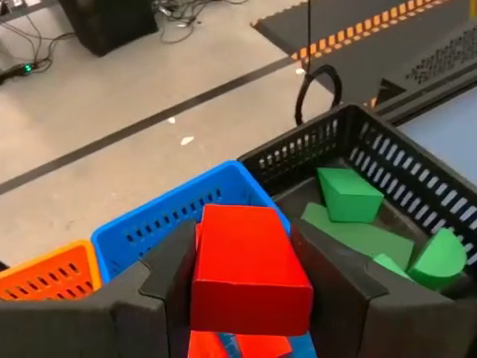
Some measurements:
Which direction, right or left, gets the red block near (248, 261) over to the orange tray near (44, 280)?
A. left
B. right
A. left
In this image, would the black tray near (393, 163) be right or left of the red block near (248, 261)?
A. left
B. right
B. right
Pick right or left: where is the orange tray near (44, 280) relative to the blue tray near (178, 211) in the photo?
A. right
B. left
B. left
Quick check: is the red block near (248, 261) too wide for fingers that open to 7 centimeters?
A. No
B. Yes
A. No
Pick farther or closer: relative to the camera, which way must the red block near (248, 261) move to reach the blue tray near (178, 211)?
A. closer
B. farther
B. farther
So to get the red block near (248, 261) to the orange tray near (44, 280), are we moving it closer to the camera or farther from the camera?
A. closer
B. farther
B. farther
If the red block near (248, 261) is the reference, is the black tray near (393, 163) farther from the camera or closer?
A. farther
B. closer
A. farther
